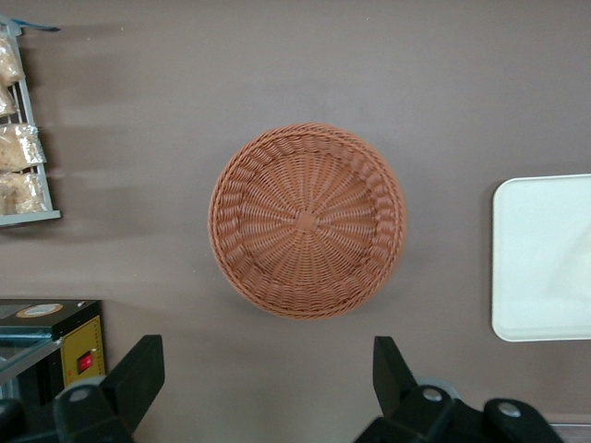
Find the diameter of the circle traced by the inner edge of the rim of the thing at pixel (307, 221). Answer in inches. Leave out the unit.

11

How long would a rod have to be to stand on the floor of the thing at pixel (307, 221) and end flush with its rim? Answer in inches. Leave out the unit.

2

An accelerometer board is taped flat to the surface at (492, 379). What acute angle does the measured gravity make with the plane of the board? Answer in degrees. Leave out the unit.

90

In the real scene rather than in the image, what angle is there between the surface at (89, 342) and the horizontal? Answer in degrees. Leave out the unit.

90

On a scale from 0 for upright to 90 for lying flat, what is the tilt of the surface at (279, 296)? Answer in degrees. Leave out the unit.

44

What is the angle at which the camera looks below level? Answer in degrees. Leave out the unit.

82

